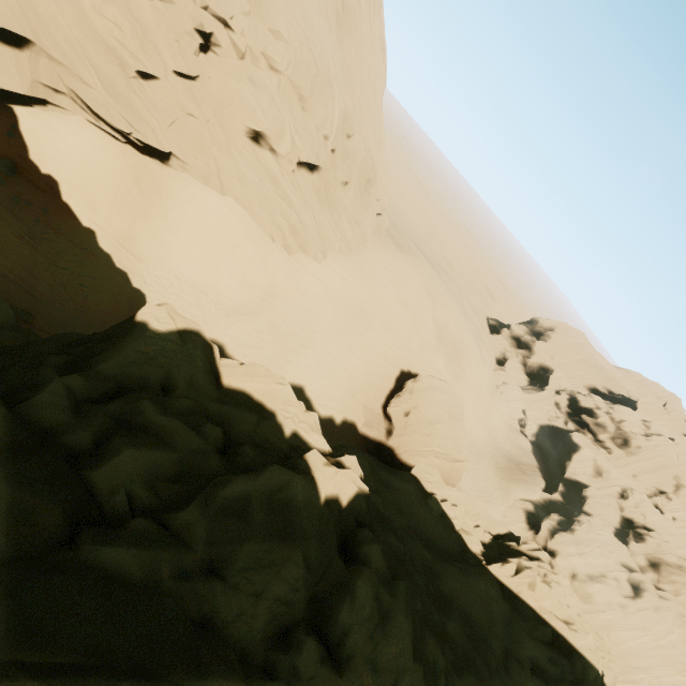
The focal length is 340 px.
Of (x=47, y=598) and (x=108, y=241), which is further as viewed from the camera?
(x=108, y=241)

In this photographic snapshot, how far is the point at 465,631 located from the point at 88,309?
66.4 ft

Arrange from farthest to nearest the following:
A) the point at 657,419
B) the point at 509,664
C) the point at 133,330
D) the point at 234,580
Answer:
the point at 657,419, the point at 509,664, the point at 133,330, the point at 234,580

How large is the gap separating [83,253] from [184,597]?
61.9 feet

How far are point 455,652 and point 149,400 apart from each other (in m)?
9.91

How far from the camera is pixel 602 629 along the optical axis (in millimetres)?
29062

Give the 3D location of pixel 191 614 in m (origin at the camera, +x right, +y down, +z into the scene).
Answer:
(-2.04, 3.65, 4.61)

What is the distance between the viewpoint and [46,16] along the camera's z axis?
48.4 feet

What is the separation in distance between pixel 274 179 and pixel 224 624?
1052 inches

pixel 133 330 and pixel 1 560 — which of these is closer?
pixel 1 560

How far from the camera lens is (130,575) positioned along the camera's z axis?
4305 mm

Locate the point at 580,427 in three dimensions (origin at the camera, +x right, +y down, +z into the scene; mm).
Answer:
(38763, 13738, 56000)

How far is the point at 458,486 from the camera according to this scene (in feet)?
116

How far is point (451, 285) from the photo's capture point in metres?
76.7

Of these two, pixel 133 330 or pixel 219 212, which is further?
pixel 219 212

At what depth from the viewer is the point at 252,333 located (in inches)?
962

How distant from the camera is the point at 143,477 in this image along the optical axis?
18.9 feet

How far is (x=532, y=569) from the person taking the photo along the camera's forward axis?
54.1 feet

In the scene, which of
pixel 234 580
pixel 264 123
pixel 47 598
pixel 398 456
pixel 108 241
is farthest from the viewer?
pixel 398 456

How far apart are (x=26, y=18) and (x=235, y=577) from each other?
72.8 feet

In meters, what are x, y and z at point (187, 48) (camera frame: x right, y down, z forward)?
(-8.60, -16.22, 18.91)

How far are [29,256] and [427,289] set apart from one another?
133 feet

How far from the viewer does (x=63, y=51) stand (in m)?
15.4
